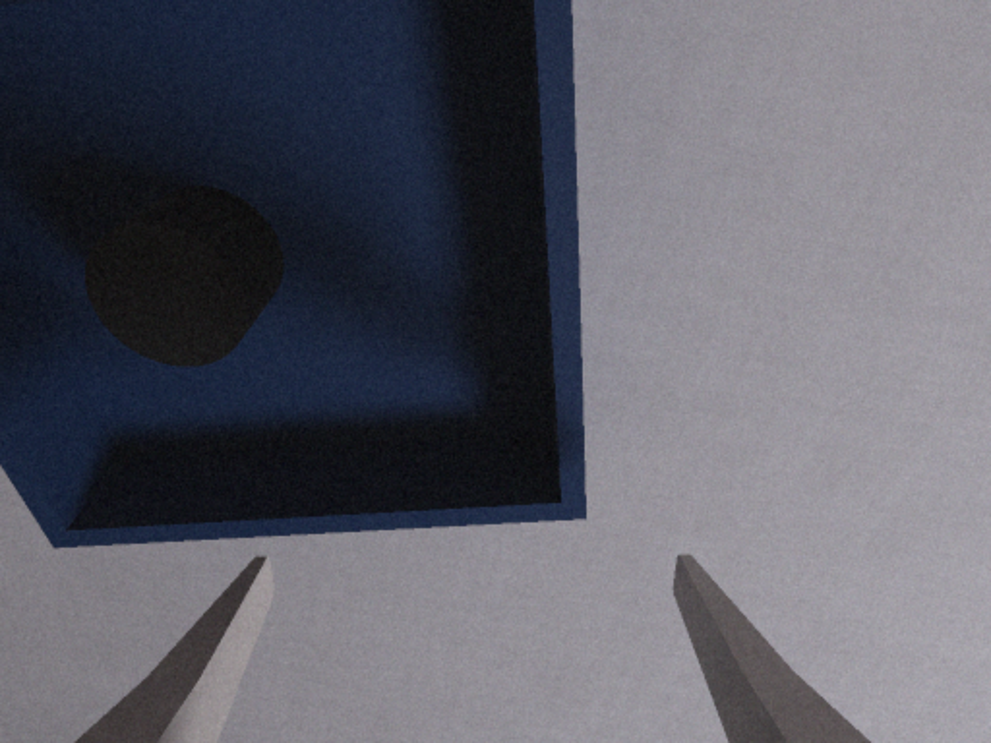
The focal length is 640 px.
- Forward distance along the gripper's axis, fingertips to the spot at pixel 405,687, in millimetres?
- ~108 mm
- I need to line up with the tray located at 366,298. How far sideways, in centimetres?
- 3.3 cm to the left
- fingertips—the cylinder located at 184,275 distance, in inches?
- ~4.1 in
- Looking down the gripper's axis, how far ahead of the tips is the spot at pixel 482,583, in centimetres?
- ~9.2 cm
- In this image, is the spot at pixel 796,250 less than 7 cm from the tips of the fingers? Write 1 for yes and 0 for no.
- 0
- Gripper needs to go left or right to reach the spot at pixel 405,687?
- left
